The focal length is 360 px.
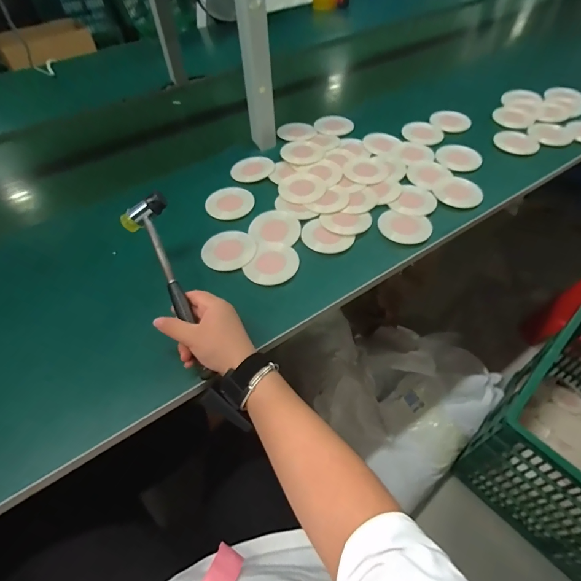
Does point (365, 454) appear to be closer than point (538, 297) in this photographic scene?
Yes

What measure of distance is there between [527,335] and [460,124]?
0.83 metres

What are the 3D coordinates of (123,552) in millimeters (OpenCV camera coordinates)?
(-227, 356, 485)

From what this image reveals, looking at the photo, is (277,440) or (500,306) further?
(500,306)

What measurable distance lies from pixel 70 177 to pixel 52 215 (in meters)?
0.10

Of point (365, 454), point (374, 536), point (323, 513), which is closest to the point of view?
point (374, 536)

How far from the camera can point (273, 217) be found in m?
0.59

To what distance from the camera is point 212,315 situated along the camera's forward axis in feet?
1.41

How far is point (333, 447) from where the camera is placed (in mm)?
358

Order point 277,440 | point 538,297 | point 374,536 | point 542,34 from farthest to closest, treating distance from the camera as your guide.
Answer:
point 542,34
point 538,297
point 277,440
point 374,536

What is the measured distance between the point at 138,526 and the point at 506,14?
2.24 metres

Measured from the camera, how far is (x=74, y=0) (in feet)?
6.00

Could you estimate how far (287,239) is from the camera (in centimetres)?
58.0

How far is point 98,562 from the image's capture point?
0.47 meters

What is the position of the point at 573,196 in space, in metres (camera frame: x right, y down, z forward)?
(1.296, -0.431, 1.632)

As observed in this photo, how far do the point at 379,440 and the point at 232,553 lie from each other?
1.815ft

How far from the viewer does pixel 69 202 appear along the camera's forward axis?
0.76m

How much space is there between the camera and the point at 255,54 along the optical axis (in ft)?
1.99

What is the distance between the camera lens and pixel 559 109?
796 millimetres

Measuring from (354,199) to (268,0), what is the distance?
6.697 feet

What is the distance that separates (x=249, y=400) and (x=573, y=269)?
178.3 cm

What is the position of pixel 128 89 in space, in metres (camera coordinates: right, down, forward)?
(-0.577, -0.715, 1.273)
